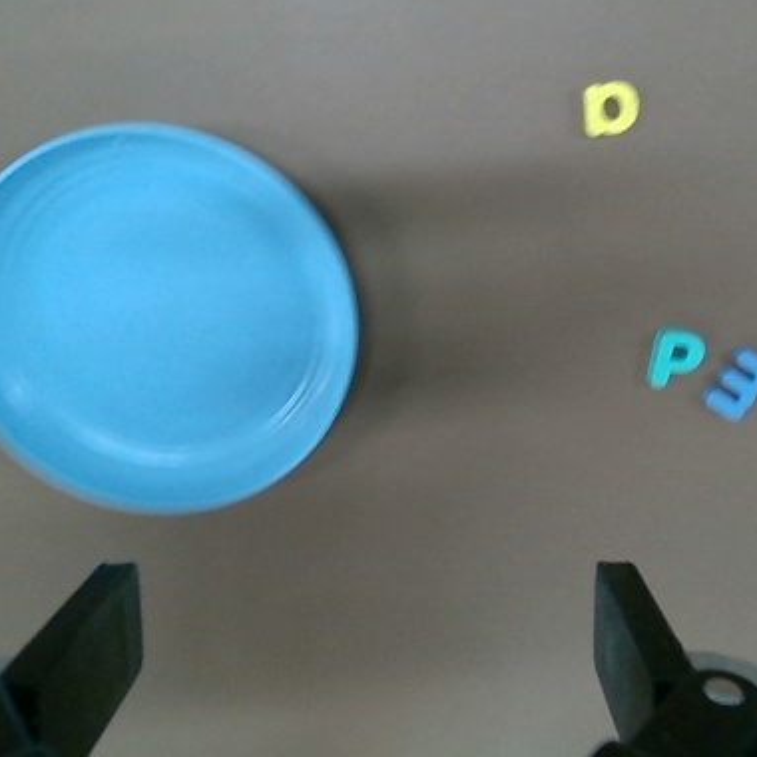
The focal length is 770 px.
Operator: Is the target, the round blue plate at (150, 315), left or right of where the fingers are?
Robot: left
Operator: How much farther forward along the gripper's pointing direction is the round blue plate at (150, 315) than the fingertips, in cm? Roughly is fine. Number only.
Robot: 23
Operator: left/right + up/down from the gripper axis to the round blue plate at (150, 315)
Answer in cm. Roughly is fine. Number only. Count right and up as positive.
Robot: [-13, 3]
